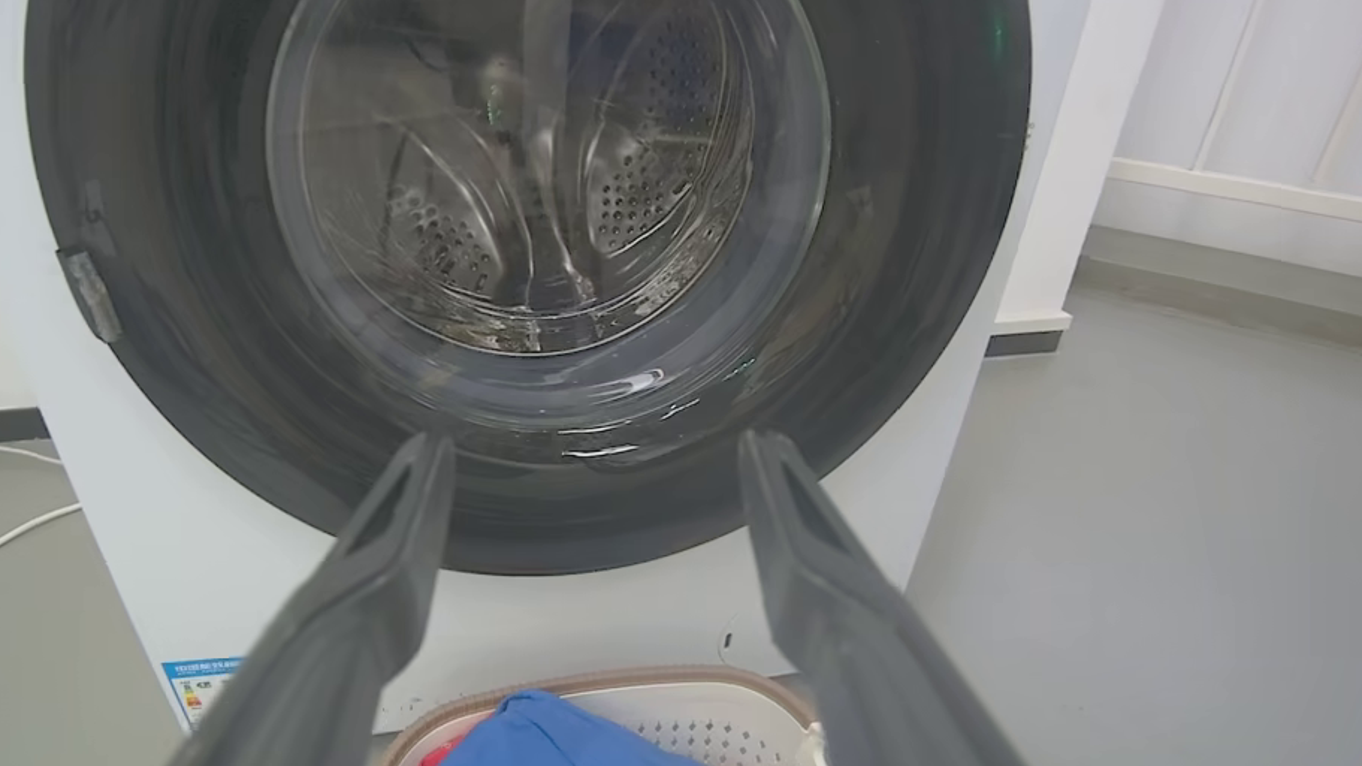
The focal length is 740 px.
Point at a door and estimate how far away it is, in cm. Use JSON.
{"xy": [148, 117], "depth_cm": 33.7}
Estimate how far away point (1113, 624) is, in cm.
77.3
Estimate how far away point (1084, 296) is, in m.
1.506
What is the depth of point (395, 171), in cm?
42.5
